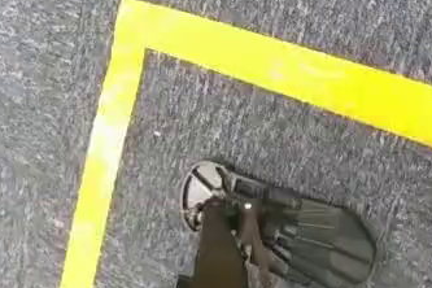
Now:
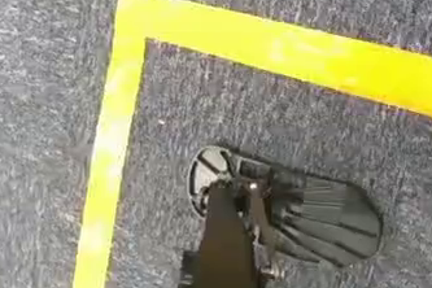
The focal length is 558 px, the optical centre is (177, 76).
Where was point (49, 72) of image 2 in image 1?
[46, 75]
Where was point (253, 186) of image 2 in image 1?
[248, 206]
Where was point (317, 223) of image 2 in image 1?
[309, 246]
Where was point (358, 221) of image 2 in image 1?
[351, 245]
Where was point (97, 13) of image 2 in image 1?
[97, 19]
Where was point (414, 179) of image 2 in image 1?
[409, 207]
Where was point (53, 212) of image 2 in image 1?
[42, 216]
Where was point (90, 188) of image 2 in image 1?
[80, 195]
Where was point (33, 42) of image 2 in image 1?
[30, 44]
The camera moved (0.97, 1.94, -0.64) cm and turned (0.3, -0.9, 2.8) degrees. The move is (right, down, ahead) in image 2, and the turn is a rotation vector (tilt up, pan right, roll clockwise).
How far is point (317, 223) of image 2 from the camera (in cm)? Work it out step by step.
Same point in image 1: (309, 246)
Lens distortion: small
Without the rotation = (309, 246) rotated by (-0.3, 0.9, -2.8) degrees = (327, 243)
Shift in y = 243 - 223 = 20 px
Pixels from centre = 243 - 76 = 167 px
Depth = (focal length * move down - pixels from centre * move ahead) / shift = (558 * 1.94 - 167 * (-0.64)) / 20 = (1082.52 - (-106.88)) / 20 = 1189.4 / 20 = 59.5 cm
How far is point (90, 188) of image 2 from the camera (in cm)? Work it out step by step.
Same point in image 1: (80, 195)
Lens distortion: small
Without the rotation = (80, 195) rotated by (-0.3, 0.9, -2.8) degrees = (95, 202)
Shift in y = 202 - 188 = 14 px
Pixels from centre = 202 - 76 = 126 px
Depth = (focal length * move down - pixels from centre * move ahead) / shift = (558 * 1.94 - 126 * (-0.64)) / 14 = (1082.52 - (-80.64)) / 14 = 1163.16 / 14 = 83.1 cm
